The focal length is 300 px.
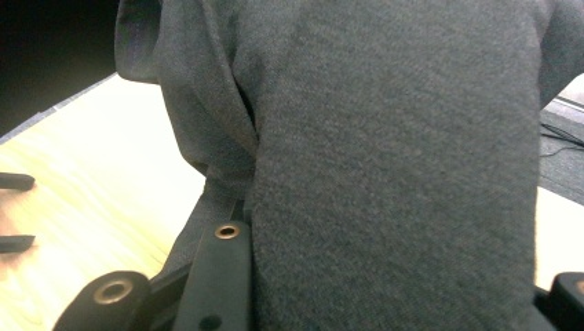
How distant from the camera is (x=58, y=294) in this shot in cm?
34.0

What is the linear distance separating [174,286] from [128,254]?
356 mm

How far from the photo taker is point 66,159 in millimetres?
453

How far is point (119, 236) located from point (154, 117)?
8.25 inches

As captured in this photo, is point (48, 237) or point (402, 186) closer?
point (402, 186)

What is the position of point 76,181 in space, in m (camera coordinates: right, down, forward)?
(-0.311, 0.024, 0.429)

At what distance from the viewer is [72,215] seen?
398 millimetres

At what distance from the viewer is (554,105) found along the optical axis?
4.522ft

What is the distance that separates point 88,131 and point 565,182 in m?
1.521

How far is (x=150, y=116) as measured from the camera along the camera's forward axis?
503 millimetres

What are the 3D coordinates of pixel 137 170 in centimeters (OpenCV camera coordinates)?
(-22.7, 0.8, 43.9)

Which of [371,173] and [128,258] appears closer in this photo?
[371,173]

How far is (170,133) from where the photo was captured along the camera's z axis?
0.481 m

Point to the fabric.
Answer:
(391, 157)

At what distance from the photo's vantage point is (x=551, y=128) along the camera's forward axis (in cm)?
129.3

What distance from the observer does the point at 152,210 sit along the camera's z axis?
15.78 inches

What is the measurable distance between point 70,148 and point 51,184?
0.066 metres

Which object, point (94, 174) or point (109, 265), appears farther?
point (94, 174)
